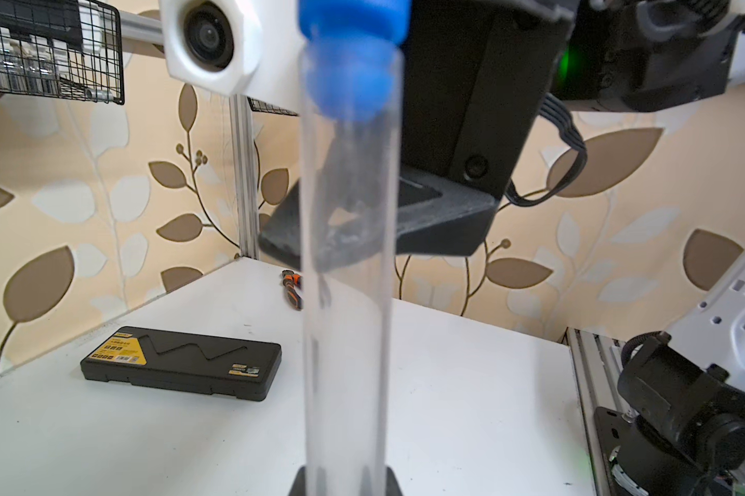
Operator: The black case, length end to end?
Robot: 24.8 cm
